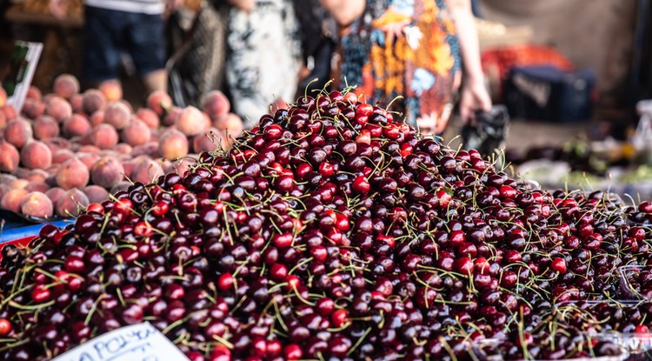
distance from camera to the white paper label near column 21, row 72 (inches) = 118.3
